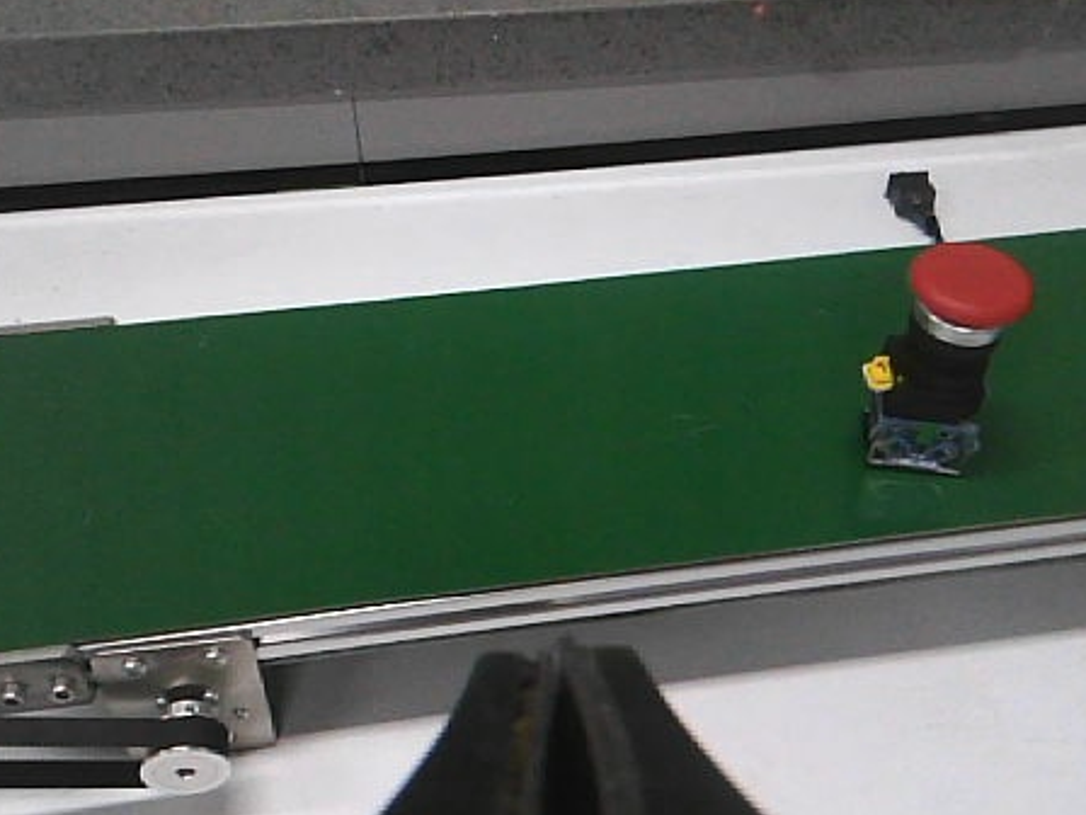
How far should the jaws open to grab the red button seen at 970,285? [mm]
about 37 millimeters

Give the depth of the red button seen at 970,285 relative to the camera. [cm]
about 37.2 centimeters

